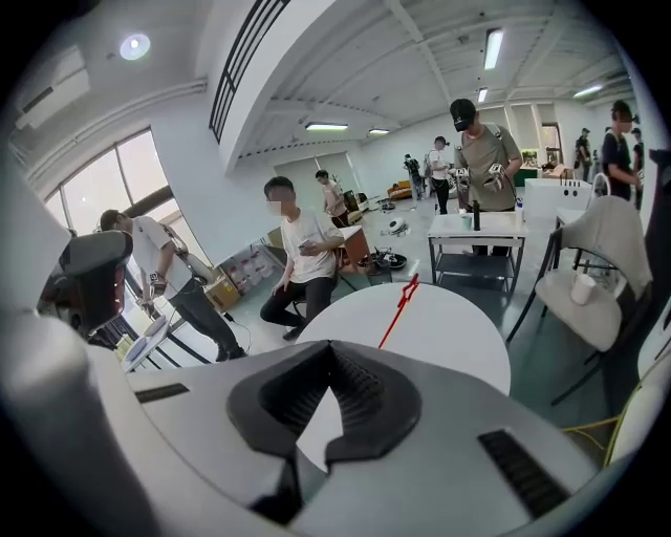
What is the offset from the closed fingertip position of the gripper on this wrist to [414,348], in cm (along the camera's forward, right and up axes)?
(22.1, 20.2, -14.9)

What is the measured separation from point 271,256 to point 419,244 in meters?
2.379

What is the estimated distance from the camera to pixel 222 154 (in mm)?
2501

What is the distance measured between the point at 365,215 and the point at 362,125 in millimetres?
2955

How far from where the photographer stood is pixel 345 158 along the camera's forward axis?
5.357 m

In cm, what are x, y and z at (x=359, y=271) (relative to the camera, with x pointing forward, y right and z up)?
(214.1, 35.7, -9.1)

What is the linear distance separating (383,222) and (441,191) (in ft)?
6.040

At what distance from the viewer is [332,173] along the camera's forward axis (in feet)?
16.922

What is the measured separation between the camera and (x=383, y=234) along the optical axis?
3496 mm

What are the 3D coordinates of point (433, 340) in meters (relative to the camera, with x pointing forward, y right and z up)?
(0.323, 0.243, -0.183)

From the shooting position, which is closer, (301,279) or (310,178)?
(301,279)

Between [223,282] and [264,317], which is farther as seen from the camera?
[223,282]

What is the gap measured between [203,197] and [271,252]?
283.7 centimetres

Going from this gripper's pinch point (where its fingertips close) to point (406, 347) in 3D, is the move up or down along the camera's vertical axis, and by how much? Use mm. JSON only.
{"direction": "down", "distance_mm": 149}

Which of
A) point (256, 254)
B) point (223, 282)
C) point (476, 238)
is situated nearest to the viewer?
point (476, 238)

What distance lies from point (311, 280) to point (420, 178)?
17.803 ft

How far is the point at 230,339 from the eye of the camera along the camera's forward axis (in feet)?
4.708

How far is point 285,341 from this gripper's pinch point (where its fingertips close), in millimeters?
1686

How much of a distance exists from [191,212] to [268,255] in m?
2.728

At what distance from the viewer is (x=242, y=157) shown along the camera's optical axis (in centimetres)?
316.1

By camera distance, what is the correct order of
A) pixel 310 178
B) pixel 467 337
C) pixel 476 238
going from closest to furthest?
pixel 467 337 → pixel 476 238 → pixel 310 178

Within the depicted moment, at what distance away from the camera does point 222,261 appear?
2.738 m

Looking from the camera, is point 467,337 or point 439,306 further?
point 439,306

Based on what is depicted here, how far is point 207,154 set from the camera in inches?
101.53

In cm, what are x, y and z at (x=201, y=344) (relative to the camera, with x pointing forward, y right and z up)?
(191.4, -207.3, -126.8)

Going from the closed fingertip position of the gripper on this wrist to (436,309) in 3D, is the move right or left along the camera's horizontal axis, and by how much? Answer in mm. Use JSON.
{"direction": "right", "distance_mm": 290}

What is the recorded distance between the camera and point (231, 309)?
2.574 meters
